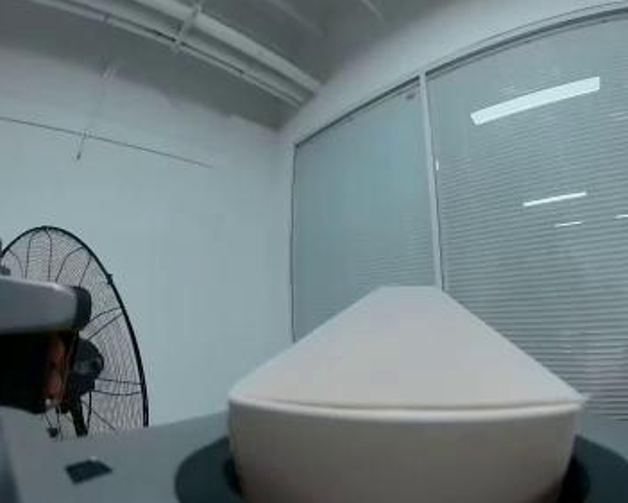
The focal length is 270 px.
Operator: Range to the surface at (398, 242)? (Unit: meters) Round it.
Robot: 1.24 m.
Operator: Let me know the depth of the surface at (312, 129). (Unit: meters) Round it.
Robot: 1.85 m.
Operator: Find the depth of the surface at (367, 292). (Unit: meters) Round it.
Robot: 1.37 m.
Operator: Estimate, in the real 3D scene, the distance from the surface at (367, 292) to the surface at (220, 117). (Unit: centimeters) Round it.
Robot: 170 cm.
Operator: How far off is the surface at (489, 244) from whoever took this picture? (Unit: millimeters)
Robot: 887 mm.
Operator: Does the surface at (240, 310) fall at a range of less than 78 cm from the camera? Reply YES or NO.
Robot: NO.
